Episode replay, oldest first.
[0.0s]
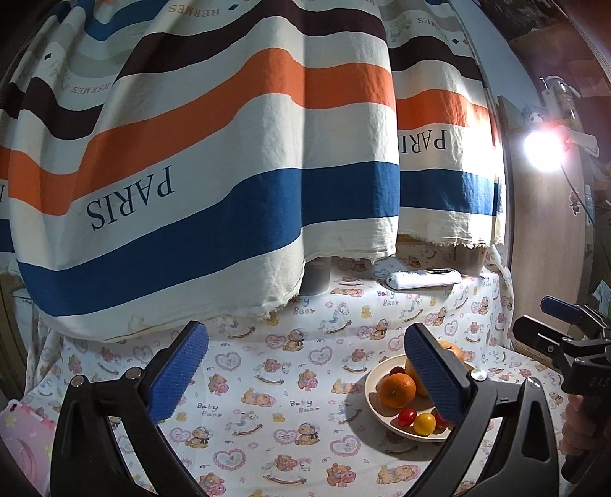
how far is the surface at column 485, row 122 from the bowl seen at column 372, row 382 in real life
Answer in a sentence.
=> The Euclidean distance from the bowl seen at column 372, row 382 to the surface at column 485, row 122 measures 479 mm.
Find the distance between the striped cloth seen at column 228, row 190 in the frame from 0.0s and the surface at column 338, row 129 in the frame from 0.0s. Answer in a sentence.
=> The vector from the striped cloth seen at column 228, row 190 in the frame from 0.0s to the surface at column 338, row 129 in the frame from 0.0s has a length of 150 mm.
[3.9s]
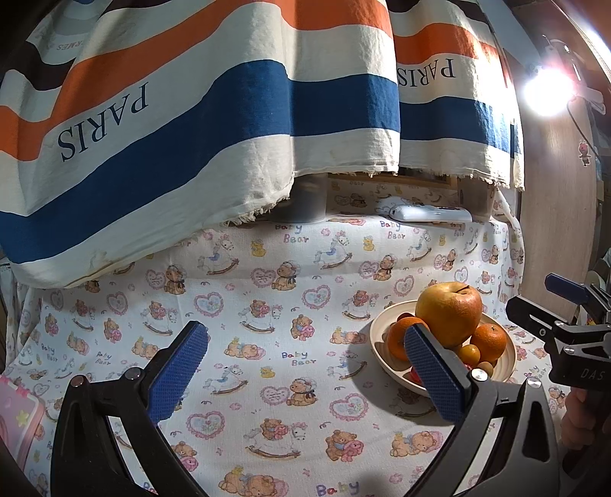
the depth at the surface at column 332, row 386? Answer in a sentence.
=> The distance from the camera to the surface at column 332, row 386 is 211 mm.
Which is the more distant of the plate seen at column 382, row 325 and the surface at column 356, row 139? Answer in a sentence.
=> In this photo, of the plate seen at column 382, row 325 and the surface at column 356, row 139, the more distant one is the plate seen at column 382, row 325.
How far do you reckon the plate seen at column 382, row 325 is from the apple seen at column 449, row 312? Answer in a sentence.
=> The plate seen at column 382, row 325 and the apple seen at column 449, row 312 are 96 mm apart.
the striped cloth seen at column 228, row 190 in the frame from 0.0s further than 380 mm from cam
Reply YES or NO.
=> NO.
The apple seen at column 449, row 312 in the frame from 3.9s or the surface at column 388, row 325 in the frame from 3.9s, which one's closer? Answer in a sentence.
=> Looking at the surface at column 388, row 325 in the frame from 3.9s and the apple seen at column 449, row 312 in the frame from 3.9s, what sits nearer the lens is the apple seen at column 449, row 312 in the frame from 3.9s.
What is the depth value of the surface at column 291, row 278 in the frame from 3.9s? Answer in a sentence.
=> The distance from the camera to the surface at column 291, row 278 in the frame from 3.9s is 276 mm.
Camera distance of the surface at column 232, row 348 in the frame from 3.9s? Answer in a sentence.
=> The surface at column 232, row 348 in the frame from 3.9s is at a depth of 263 mm.
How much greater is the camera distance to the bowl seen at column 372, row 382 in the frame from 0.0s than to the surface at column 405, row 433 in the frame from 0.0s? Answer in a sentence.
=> The depth gap between the surface at column 405, row 433 in the frame from 0.0s and the farther bowl seen at column 372, row 382 in the frame from 0.0s is 117 mm.
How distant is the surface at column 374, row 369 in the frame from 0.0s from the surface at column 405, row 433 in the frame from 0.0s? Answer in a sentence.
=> The estimated distance from the surface at column 374, row 369 in the frame from 0.0s to the surface at column 405, row 433 in the frame from 0.0s is 136 mm.
